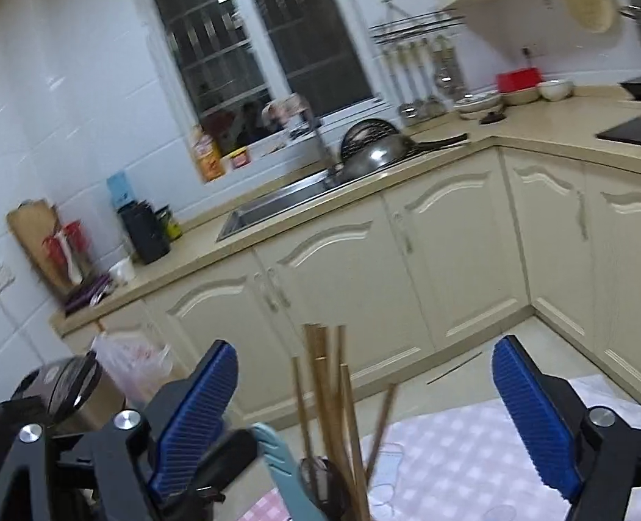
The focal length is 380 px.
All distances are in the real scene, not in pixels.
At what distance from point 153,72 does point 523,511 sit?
1813 mm

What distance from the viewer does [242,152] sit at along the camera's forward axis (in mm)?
1624

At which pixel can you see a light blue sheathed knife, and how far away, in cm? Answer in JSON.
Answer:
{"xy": [283, 481], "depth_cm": 23.1}

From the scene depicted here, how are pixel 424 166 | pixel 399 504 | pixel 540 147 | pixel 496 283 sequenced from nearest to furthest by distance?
pixel 399 504 → pixel 540 147 → pixel 424 166 → pixel 496 283

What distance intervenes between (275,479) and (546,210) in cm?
106.4

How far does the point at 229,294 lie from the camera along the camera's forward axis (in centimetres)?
117.8

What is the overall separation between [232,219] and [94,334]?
702 millimetres

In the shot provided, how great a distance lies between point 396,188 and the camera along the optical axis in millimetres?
1119

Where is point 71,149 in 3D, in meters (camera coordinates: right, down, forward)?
(-1.101, -0.456, 1.329)

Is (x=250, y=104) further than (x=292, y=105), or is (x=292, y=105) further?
(x=250, y=104)

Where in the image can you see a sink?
(290, 197)

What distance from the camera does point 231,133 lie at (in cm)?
162.8

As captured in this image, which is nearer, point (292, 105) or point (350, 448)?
point (350, 448)

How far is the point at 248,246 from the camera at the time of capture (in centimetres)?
113.4

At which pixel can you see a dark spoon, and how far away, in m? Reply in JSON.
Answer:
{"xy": [323, 481], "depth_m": 0.211}

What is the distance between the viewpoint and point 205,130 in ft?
5.26

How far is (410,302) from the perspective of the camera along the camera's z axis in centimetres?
126.1

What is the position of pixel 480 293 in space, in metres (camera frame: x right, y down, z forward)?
(0.582, 0.124, 1.290)

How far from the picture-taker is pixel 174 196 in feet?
5.24

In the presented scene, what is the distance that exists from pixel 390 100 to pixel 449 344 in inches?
42.85
